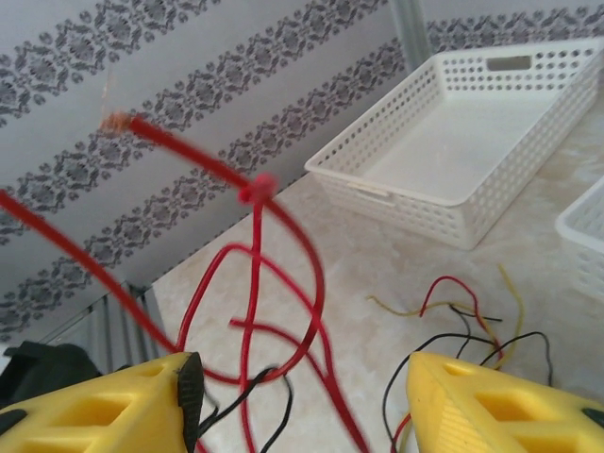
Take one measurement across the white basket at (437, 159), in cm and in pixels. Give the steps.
True span ≈ 34.9 cm
Edges: (374, 217), (584, 40)
Span in the image = √((584 - 374)² + (217 - 40)²) = 275 px
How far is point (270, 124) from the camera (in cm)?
68.8
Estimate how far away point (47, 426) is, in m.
0.06
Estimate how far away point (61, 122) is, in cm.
53.6
